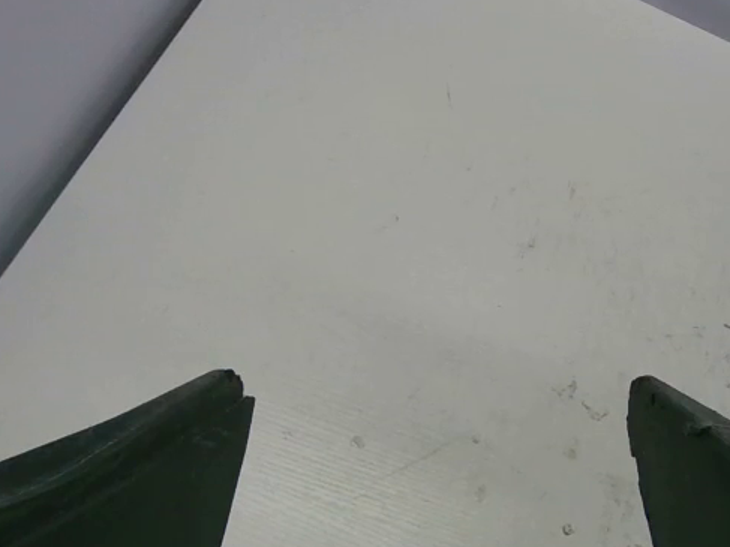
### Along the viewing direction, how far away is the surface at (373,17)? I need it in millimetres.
About 528 millimetres

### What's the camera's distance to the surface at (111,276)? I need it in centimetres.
About 41.6 centimetres

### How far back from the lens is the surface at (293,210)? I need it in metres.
About 0.447 metres

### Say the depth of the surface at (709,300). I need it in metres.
About 0.446 metres

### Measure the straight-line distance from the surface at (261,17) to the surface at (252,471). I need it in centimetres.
About 33.6 centimetres

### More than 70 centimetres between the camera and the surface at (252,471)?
No

